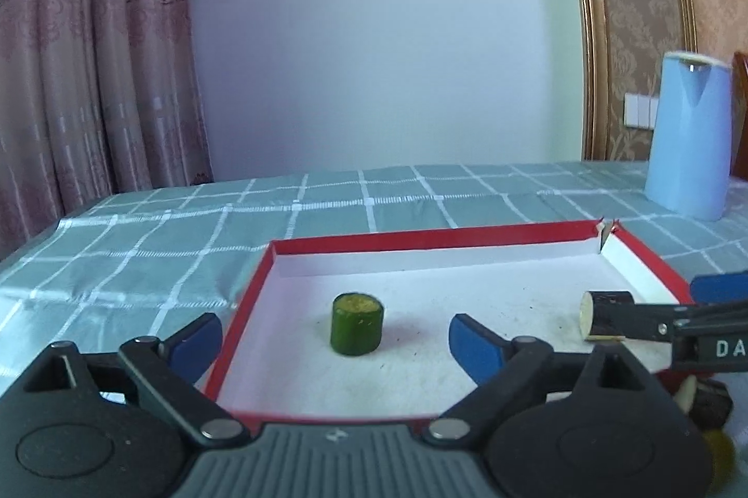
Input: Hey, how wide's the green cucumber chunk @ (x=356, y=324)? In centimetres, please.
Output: For the green cucumber chunk @ (x=356, y=324), the width is 3.2 cm.
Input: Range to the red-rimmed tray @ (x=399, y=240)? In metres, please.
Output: Measured from the camera, the red-rimmed tray @ (x=399, y=240) is 0.321 m away.
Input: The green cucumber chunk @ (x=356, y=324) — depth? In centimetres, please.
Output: The green cucumber chunk @ (x=356, y=324) has a depth from the camera of 22.3 cm.
